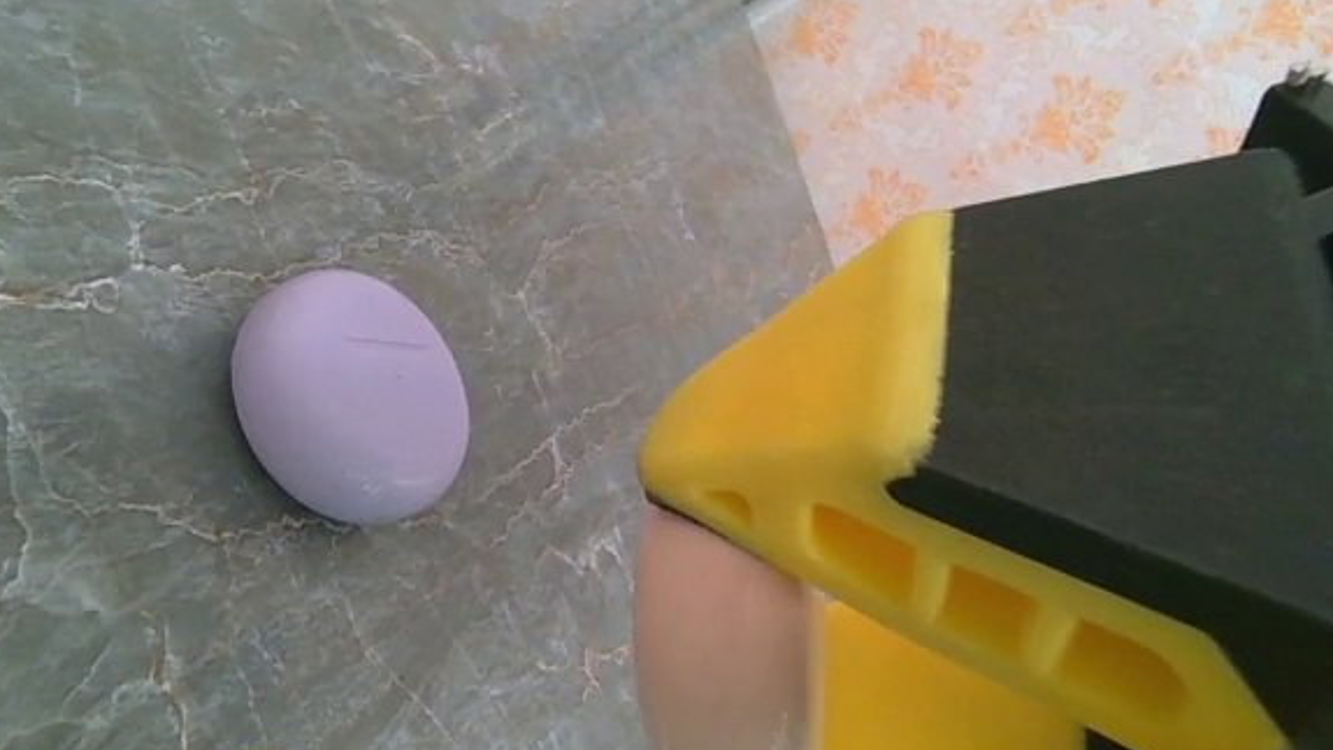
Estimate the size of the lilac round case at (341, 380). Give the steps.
Physical span: about 4.7 cm
Edges: (292, 282), (409, 515)
Span in the image = sqrt((409 - 292)^2 + (515 - 282)^2) = 261 px
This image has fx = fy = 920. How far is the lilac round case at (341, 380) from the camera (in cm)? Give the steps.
Distance from the camera = focal length * physical span / span in the image = 920 * 4.7 / 261 = 16.6 cm
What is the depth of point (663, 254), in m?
0.353
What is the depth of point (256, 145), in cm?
19.0
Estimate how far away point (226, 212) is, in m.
0.178
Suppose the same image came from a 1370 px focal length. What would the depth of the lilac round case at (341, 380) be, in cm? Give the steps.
Distance from the camera = focal length * physical span / span in the image = 1370 * 4.7 / 261 = 24.7 cm
